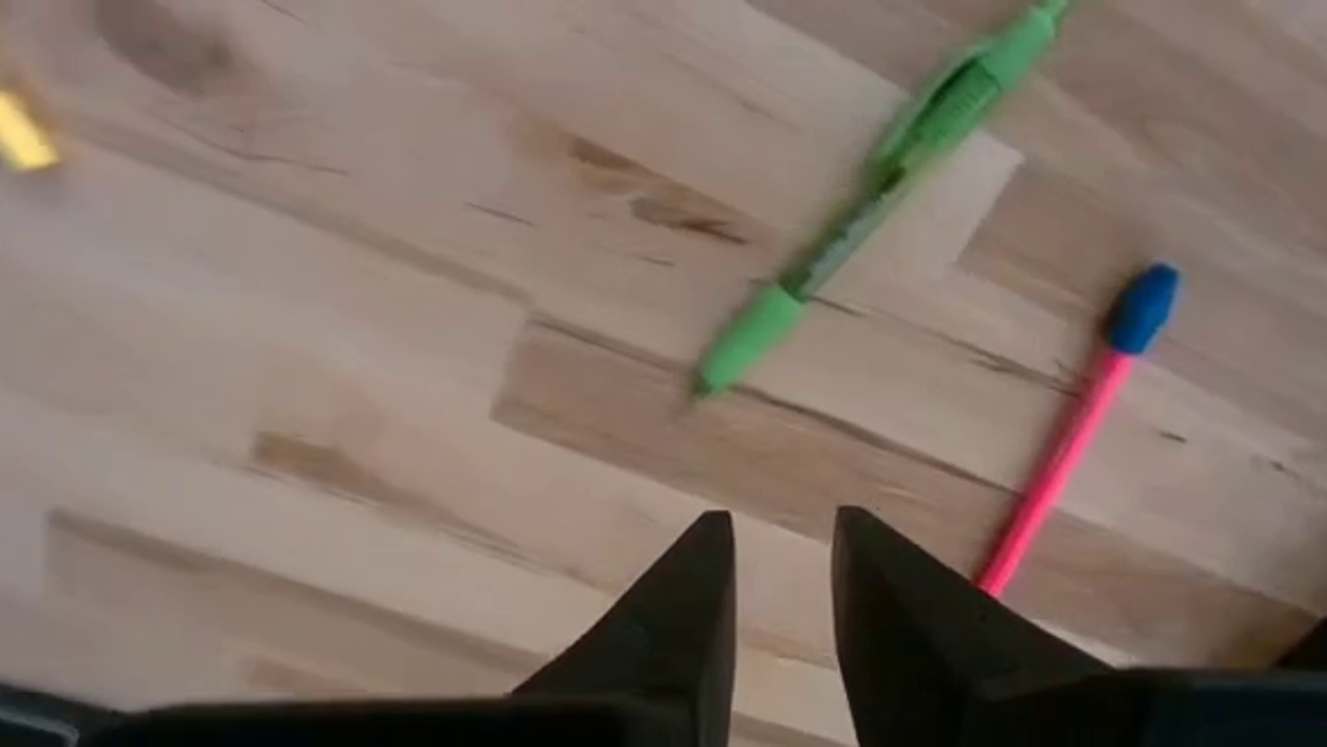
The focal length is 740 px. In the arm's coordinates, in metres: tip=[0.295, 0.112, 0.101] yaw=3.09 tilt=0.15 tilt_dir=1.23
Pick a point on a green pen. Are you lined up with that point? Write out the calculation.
Green pen: at (879, 194)
Spot straight below the gripper: (763, 287)
Gap right in the image ~ 0.030 m
Gap up in the image ~ 0.025 m
Image right, in the arm's axes = (cos(yaw), sin(yaw)) = (cos(3.09), sin(3.09)) = (-0.999, 0.052)
Image up, in the arm's axes = (-sin(yaw), cos(yaw)) = (-0.052, -0.999)
Move = gap right * image right + gap up * image up = 0.030 * (-0.999, 0.052) + 0.025 * (-0.052, -0.999) = (-0.031, -0.023) m
New position = tip + move = (0.295, 0.112) + (-0.031, -0.023) = (0.264, 0.089) m
Distance to move = sqrt((-0.031)**2 + (-0.023)**2) = 0.039 m
Lined up (within 0.02 m)? 0.039 >= 0.02, so no
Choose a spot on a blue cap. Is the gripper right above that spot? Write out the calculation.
Blue cap: at (1141, 310)
Spot straight below the gripper: (763, 287)
Gap right in the image ~ 0.104 m
Gap up in the image ~ -0.005 m
Image right, in the arm's axes = (cos(yaw), sin(yaw)) = (cos(3.09), sin(3.09)) = (-0.999, 0.052)
Image up, in the arm's axes = (-sin(yaw), cos(yaw)) = (-0.052, -0.999)
Move = gap right * image right + gap up * image up = 0.104 * (-0.999, 0.052) + (-0.005) * (-0.052, -0.999) = (-0.104, 0.010) m
New position = tip + move = (0.295, 0.112) + (-0.104, 0.010) = (0.191, 0.122) m
Distance to move = sqrt((-0.104)**2 + 0.010**2) = 0.104 m
Lined up (within 0.02 m)? 0.104 >= 0.02, so no
